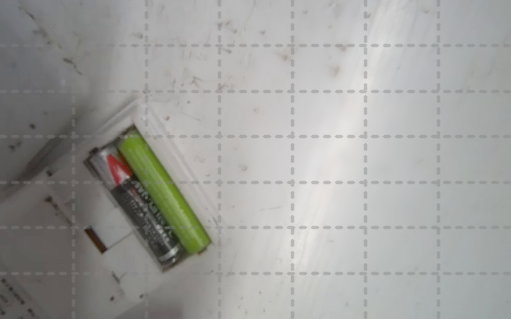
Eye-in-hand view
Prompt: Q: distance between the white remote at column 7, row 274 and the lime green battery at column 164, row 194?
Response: 61 mm.

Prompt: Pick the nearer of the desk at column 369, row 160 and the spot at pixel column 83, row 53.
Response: The spot at pixel column 83, row 53.

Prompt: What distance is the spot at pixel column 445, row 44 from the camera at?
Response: 107 mm.

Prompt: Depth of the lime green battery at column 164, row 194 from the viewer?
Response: 88 mm.

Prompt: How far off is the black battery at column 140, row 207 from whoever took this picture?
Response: 89 mm.

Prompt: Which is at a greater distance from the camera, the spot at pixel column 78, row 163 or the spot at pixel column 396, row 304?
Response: The spot at pixel column 396, row 304.

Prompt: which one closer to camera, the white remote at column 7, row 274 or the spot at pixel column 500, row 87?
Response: The white remote at column 7, row 274.

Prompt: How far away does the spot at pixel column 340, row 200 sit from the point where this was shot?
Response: 111 mm.

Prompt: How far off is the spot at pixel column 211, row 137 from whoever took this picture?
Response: 100 mm.

